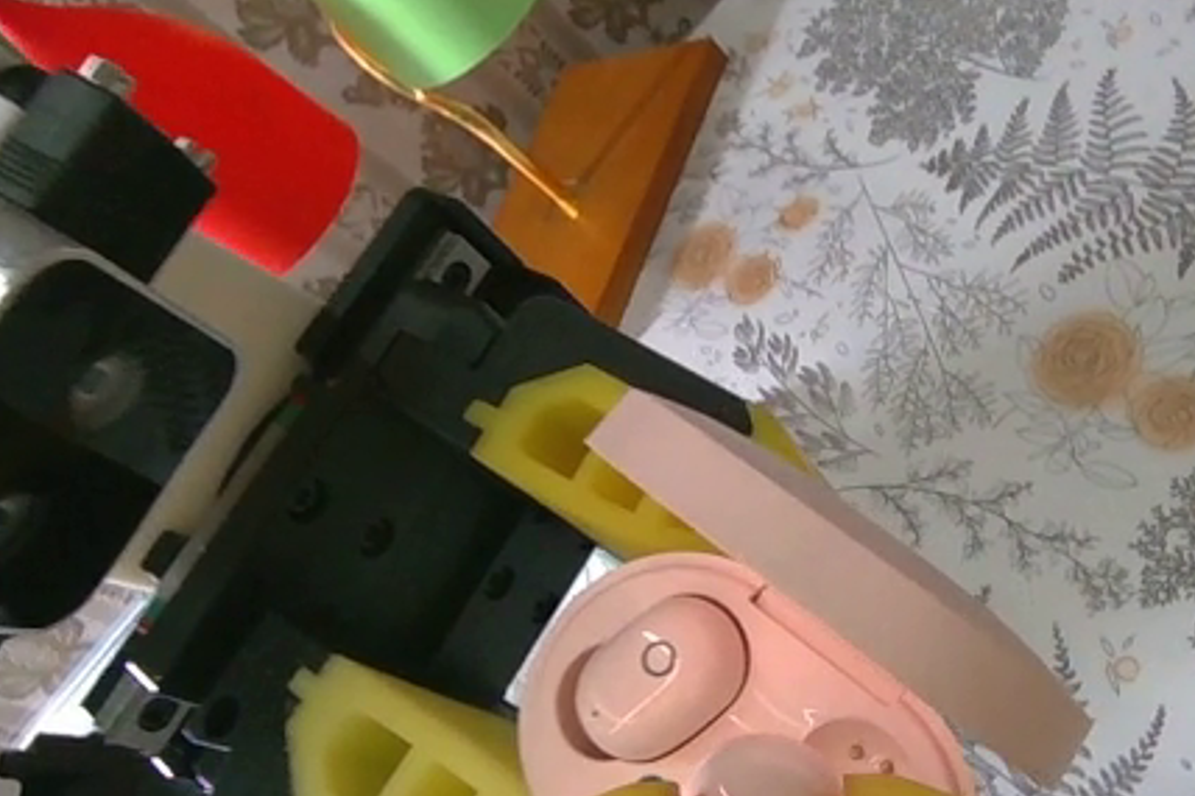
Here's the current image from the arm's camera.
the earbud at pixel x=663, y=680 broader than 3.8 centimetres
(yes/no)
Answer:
no
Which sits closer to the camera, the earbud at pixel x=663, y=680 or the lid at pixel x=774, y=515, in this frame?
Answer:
the lid
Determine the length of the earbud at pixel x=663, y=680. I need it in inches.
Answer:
0.9 inches
